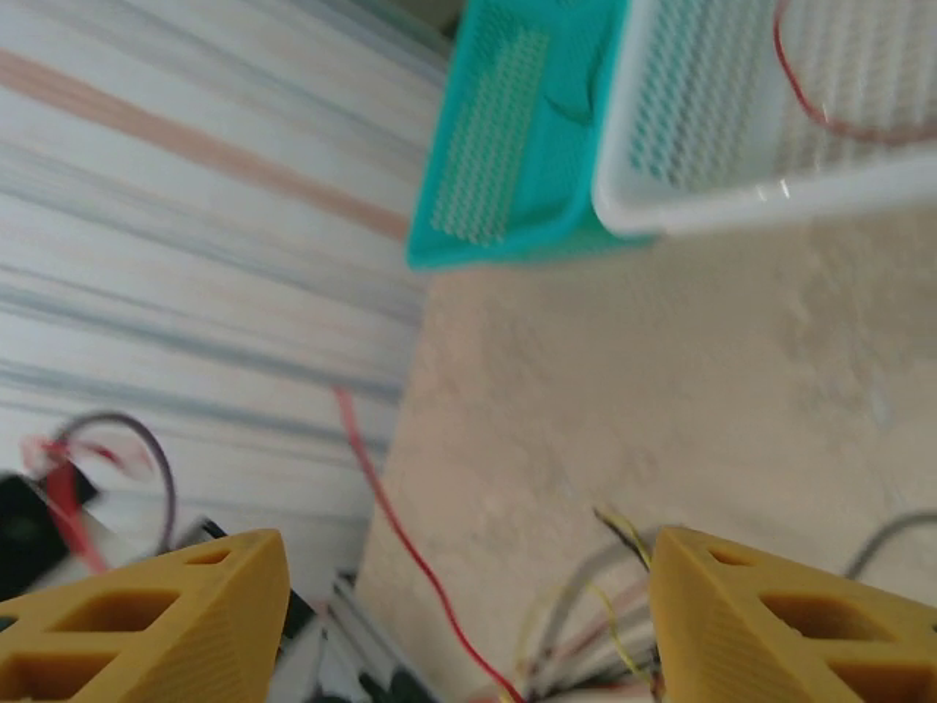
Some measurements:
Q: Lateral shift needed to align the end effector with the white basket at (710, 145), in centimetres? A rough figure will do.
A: Best guess: 15 centimetres right.
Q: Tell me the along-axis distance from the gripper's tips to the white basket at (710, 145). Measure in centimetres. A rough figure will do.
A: Approx. 31 centimetres.
